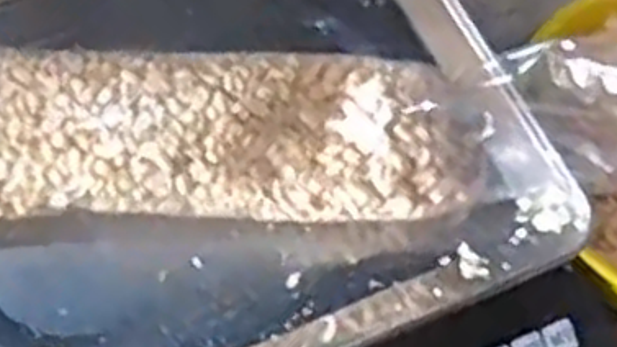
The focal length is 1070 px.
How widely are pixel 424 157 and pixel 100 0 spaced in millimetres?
194

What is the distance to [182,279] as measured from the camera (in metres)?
0.487

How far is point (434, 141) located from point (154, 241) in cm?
13.7

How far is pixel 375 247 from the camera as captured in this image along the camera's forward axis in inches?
20.06

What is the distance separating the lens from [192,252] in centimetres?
49.1

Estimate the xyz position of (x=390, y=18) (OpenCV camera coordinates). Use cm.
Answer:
(4.3, -8.1, 56.0)

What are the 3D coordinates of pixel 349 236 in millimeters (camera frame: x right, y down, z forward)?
(19, 30, 508)

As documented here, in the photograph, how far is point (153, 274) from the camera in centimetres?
48.6

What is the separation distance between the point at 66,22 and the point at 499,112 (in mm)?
225

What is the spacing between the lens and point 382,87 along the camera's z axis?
0.495 meters

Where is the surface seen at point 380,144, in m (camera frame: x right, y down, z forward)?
(0.032, -0.013, 0.482)

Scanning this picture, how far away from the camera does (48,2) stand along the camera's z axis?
0.549 metres

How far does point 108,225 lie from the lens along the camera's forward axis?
1.623 ft

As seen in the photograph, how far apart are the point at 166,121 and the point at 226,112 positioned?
0.089 ft

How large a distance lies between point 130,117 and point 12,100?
5.3 centimetres

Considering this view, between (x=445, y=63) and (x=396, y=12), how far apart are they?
4.2 centimetres

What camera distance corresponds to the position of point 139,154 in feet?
1.517

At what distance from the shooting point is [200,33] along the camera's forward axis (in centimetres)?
55.4
